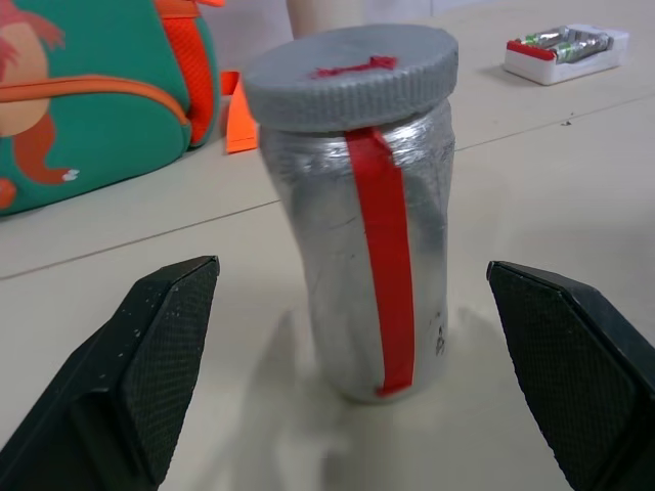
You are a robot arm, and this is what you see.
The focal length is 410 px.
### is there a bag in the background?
Yes, at the upper left.

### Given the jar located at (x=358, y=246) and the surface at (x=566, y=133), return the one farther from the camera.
surface at (x=566, y=133)

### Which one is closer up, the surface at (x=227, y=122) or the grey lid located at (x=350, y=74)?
grey lid located at (x=350, y=74)

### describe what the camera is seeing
A silver jar with a grey lid and a red stripe stands on a white surface between two black gripper fingers, with a green and orange bag and a small white tray behind it.

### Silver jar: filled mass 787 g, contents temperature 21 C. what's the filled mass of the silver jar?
The silver jar's filled mass is 787 g.

